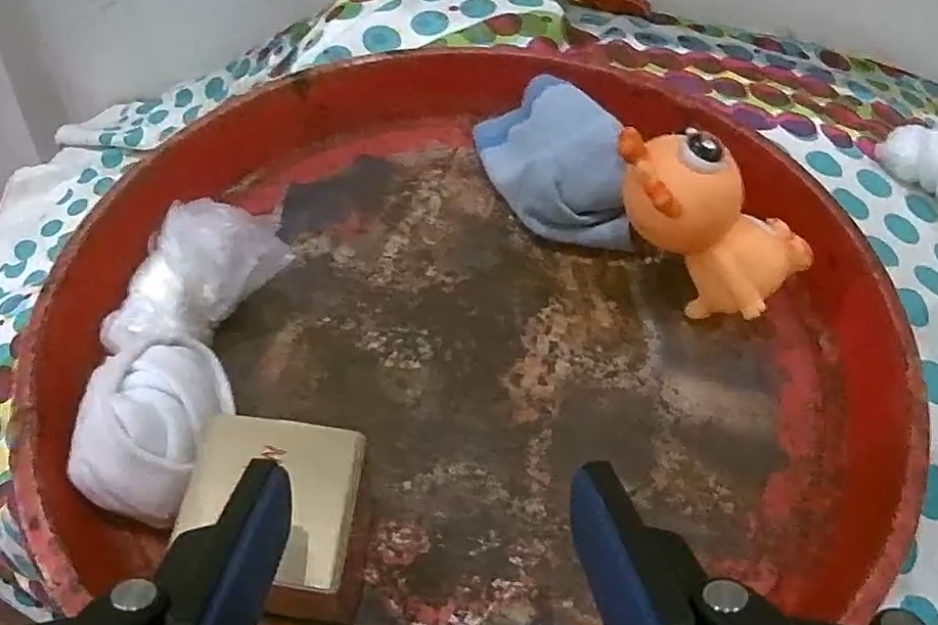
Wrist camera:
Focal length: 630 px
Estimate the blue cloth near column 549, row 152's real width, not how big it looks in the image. Approx. 5.5 cm
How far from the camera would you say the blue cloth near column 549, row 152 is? Approx. 25.4 cm
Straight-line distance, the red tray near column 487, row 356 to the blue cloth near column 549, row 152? Approx. 9.1 cm
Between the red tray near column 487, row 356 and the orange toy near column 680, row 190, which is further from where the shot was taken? The red tray
